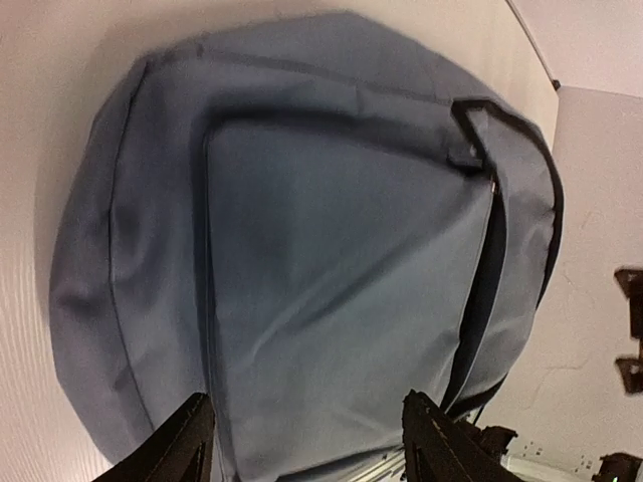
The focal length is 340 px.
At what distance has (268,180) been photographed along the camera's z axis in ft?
0.51

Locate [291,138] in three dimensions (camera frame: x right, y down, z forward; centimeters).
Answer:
(-1.0, -4.5, 15.5)

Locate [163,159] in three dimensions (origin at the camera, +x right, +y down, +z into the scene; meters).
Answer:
(-0.072, -0.037, 0.152)

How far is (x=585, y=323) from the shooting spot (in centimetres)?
57.0

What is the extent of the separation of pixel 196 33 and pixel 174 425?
182 millimetres

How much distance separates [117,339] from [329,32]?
0.738 feet

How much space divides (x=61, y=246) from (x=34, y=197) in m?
0.03

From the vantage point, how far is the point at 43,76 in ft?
0.38

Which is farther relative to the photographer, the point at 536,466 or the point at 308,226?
the point at 536,466

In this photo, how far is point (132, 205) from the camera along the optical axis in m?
0.15

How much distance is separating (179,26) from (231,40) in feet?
0.10

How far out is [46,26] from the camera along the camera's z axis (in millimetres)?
108

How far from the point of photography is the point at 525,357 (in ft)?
2.18

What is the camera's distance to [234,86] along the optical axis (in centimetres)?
16.0

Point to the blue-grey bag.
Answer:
[332,261]

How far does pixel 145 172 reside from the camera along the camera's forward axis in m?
0.15

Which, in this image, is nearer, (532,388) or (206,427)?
(206,427)
